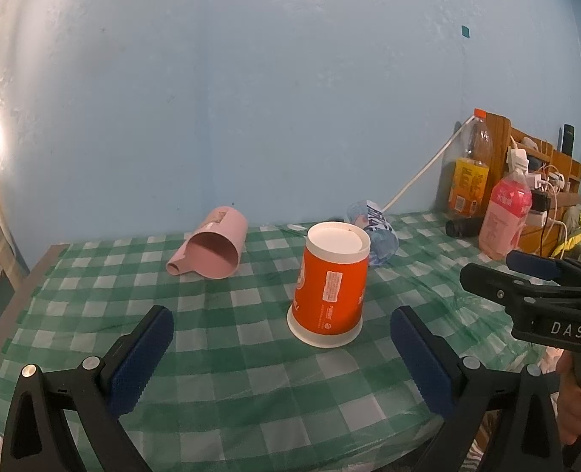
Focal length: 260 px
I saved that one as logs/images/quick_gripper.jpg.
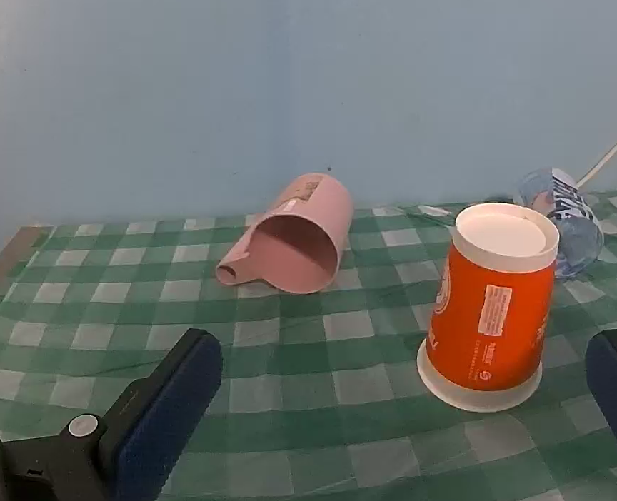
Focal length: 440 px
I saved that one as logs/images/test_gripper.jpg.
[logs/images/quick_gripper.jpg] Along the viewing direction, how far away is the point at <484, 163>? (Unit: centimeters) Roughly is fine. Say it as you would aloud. forty-six centimetres
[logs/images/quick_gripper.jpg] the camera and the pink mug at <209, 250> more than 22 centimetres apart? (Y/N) Y
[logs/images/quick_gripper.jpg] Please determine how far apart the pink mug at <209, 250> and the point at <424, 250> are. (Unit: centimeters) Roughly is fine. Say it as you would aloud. thirty-six centimetres
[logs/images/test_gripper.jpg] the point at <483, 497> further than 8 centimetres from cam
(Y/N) Y
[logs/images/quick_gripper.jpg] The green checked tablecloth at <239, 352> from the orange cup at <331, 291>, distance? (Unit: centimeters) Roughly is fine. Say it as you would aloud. eleven centimetres
